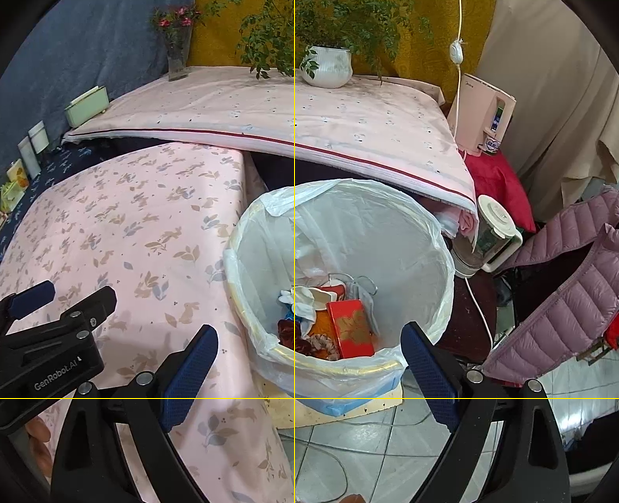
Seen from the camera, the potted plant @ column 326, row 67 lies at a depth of 55.6 centimeters.
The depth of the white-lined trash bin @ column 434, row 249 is 26.8 centimeters.
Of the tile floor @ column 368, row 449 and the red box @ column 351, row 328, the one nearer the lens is the red box.
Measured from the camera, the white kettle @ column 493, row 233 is 45.5 centimeters away.
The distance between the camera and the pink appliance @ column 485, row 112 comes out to 47.3 centimeters.
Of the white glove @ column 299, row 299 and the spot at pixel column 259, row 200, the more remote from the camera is the white glove @ column 299, row 299.
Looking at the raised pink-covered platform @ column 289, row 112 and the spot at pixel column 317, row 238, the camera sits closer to the spot at pixel column 317, row 238.
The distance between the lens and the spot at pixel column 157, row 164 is 37.2 centimeters.
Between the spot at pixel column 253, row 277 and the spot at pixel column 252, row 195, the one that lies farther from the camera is the spot at pixel column 252, row 195.
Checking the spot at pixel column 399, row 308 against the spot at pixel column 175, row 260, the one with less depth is the spot at pixel column 175, row 260.
